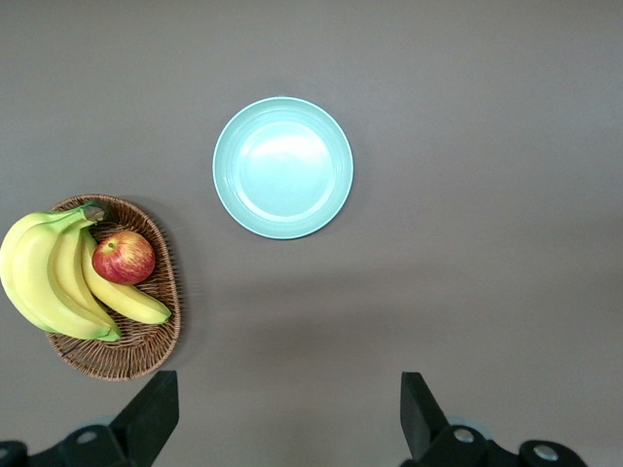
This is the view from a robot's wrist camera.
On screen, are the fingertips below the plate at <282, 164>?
yes
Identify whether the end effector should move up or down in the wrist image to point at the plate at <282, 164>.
up
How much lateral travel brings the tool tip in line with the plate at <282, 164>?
3.6 centimetres to the left
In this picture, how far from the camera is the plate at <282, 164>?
roughly 54.6 centimetres
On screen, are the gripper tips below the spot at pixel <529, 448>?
no
